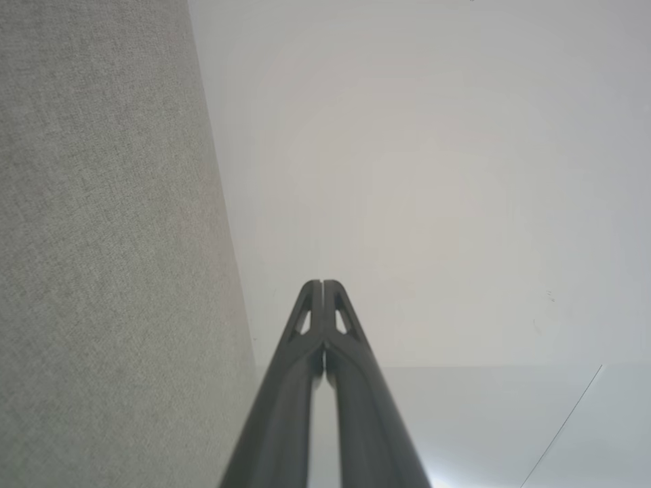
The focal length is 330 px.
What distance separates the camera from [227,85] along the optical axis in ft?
1.53

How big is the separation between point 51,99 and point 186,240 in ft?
0.44

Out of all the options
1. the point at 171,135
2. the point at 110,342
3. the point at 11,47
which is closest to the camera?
the point at 11,47

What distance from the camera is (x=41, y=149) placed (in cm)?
13.6

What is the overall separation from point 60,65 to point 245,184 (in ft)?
1.32

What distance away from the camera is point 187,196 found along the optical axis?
0.859 ft

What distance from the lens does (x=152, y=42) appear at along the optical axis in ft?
0.72

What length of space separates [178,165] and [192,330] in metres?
0.13

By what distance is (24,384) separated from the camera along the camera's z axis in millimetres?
132

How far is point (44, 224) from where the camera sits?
139 mm

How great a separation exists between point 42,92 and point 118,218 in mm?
71

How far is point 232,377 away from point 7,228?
284 millimetres

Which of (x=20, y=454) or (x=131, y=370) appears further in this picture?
(x=131, y=370)

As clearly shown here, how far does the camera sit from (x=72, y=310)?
6.06 inches

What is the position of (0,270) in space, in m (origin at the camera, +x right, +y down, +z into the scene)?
(-0.126, 0.010, 0.121)

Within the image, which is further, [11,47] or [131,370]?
[131,370]

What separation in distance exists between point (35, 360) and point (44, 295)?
28mm

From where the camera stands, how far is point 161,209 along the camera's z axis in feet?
0.74

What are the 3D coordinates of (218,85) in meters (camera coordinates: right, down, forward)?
(-0.158, -0.232, 0.466)

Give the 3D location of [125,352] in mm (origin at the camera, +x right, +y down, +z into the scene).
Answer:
(-118, 64, 191)

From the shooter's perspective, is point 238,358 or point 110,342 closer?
point 110,342

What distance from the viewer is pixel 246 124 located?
1.626 feet

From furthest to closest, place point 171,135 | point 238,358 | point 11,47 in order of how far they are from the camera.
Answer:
point 238,358 → point 171,135 → point 11,47
